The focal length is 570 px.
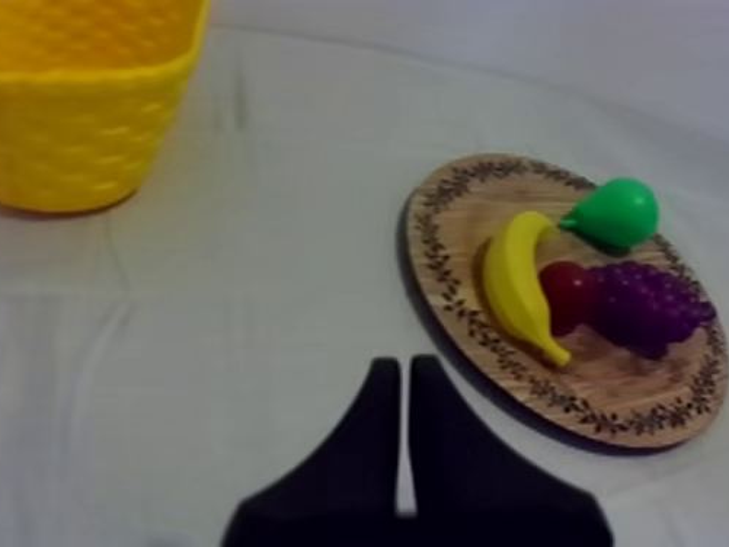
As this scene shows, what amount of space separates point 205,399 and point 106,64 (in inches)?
13.68

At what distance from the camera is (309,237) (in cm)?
41.5

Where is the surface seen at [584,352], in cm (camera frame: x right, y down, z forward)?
(16.7, 6.1, 40.3)

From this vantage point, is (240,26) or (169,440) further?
(240,26)

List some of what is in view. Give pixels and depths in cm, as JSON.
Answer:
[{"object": "grapes", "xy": [649, 306], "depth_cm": 39.8}, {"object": "pear", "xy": [619, 213], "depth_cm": 48.4}, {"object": "basket", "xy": [61, 108], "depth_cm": 29.0}, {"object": "small red fruit", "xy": [565, 296], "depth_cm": 39.1}, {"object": "board", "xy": [566, 410], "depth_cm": 35.0}, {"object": "banana", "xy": [518, 287], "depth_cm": 38.1}]

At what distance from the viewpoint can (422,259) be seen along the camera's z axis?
41.2cm

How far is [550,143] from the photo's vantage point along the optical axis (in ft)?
2.146

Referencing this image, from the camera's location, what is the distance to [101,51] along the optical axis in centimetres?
45.6

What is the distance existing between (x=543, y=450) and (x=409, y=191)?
25.6 cm

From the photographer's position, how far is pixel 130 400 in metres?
0.286

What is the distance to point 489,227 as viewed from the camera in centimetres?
47.6

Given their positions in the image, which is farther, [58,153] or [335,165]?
[335,165]

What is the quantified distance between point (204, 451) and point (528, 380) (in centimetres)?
21.2

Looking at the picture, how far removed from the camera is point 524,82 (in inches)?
30.09

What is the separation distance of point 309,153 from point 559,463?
329 millimetres

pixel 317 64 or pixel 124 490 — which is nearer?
pixel 124 490

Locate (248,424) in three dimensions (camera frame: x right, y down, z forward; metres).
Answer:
(-0.064, 0.082, 0.295)

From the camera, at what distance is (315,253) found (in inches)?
15.90
